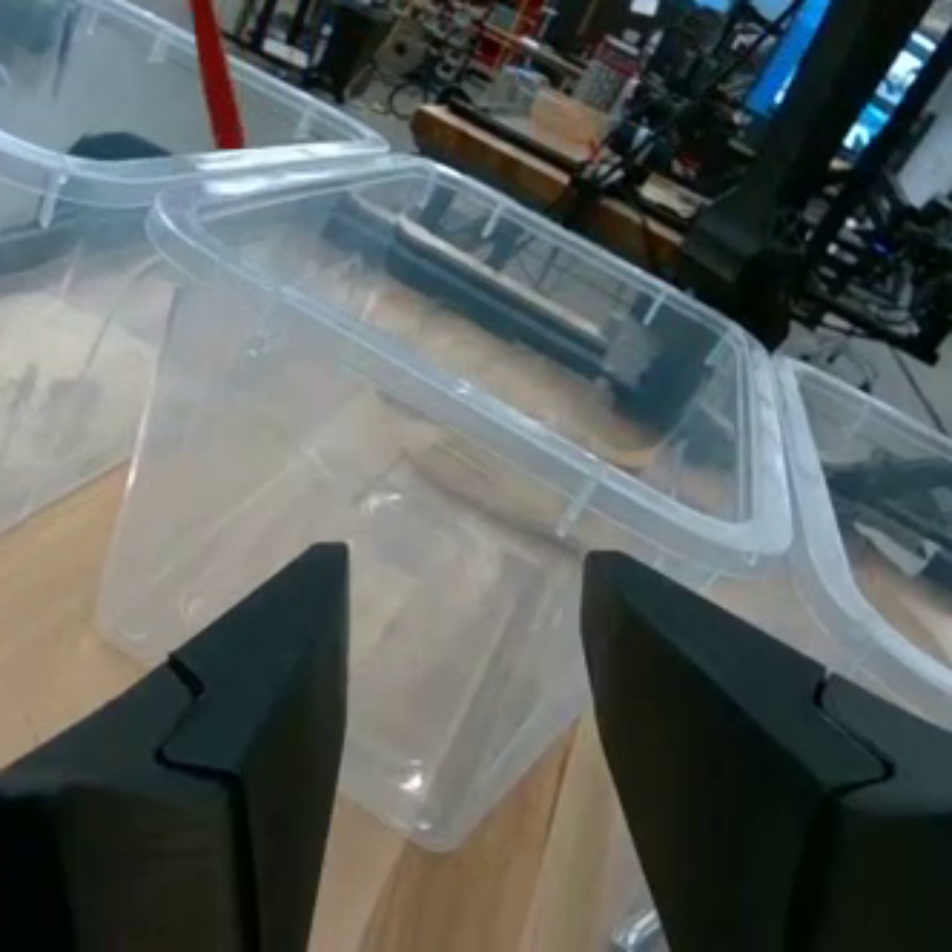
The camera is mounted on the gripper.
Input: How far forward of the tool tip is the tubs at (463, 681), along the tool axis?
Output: 11.8 centimetres
